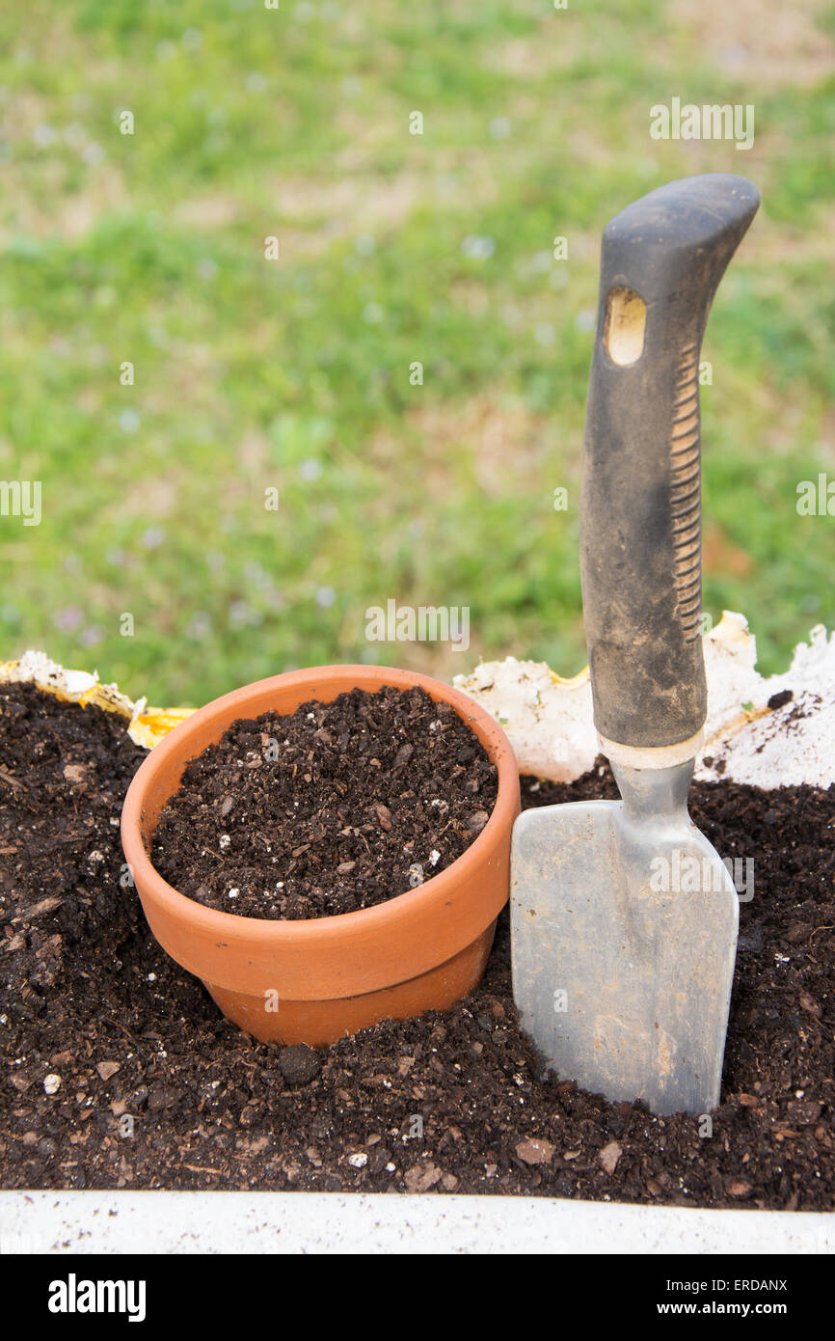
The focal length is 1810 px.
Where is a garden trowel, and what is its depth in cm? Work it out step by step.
Location: (645, 664)
Edge pixels: (618, 1093), (665, 188)
Span in pixels = √((665 - 618)² + (1093 - 188)²) = 906 px
Actual span ≈ 21.4 cm
Depth = focal length × actual span / span in pixels = 1810 × 21.4 / 906 = 42.8 cm
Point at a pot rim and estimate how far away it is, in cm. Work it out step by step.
Location: (330, 921)
Edge pixels: (126, 855), (515, 760)
Span in pixels = √((515 - 126)² + (855 - 760)²) = 400 px
Actual span ≈ 10.3 cm
Depth = focal length × actual span / span in pixels = 1810 × 10.3 / 400 = 46.6 cm
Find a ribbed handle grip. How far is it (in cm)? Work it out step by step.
Location: (653, 454)
Edge pixels: (632, 745), (669, 185)
Span in pixels = √((669 - 632)² + (745 - 185)²) = 561 px
Actual span ≈ 12.2 cm
Depth = focal length × actual span / span in pixels = 1810 × 12.2 / 561 = 39.4 cm
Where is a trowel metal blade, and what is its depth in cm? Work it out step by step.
Location: (624, 953)
Edge pixels: (576, 804), (672, 1112)
Span in pixels = √((672 - 576)² + (1112 - 804)²) = 323 px
Actual span ≈ 8.2 cm
Depth = focal length × actual span / span in pixels = 1810 × 8.2 / 323 = 46.0 cm
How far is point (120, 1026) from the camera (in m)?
0.47
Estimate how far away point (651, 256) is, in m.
0.37
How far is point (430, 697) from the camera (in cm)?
51.1
